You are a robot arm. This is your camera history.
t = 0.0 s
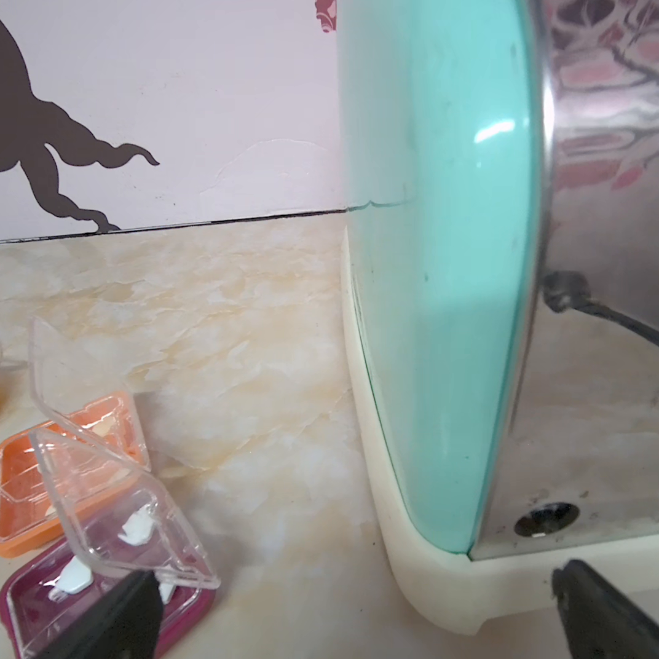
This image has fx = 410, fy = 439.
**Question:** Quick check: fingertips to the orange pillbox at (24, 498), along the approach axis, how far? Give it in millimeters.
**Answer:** 90mm

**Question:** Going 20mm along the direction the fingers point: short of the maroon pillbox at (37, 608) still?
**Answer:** yes

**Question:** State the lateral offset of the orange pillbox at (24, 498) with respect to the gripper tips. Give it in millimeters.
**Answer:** left: 168mm

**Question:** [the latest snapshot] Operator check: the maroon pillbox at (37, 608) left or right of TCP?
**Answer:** left

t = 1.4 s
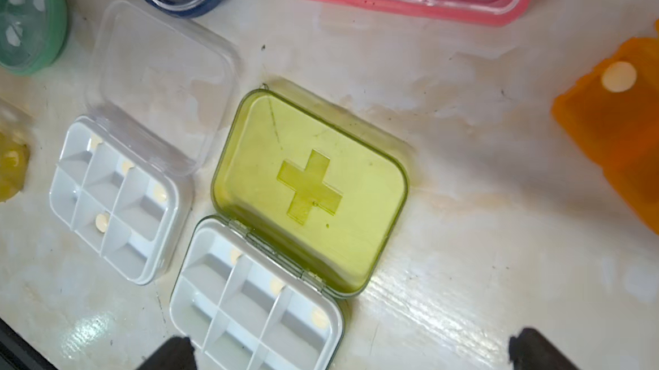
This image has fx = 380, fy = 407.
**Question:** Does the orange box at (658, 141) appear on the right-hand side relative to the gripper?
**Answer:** yes

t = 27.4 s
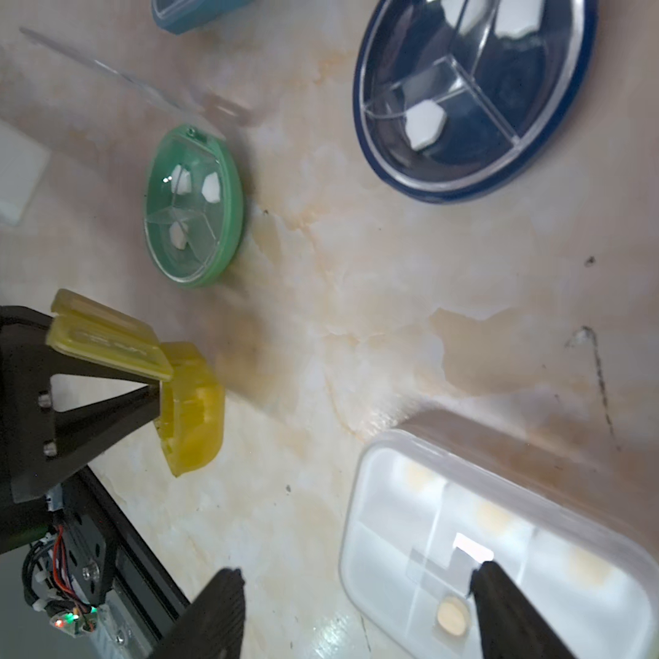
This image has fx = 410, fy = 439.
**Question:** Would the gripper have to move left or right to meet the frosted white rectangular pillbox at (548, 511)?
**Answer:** right

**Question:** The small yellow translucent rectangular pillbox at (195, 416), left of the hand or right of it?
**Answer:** left

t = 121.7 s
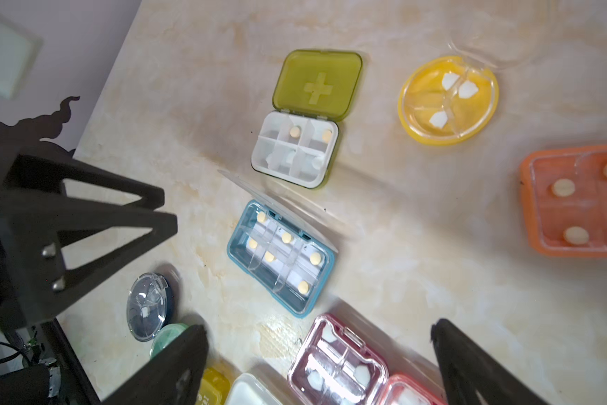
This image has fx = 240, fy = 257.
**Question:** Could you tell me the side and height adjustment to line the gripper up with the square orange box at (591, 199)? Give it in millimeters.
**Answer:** right: 181mm and up: 20mm

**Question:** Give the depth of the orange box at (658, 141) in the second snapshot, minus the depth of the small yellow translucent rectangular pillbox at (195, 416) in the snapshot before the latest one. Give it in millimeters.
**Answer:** -53mm

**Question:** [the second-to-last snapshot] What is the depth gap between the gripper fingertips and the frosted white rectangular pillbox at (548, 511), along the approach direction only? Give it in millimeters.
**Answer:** 30mm

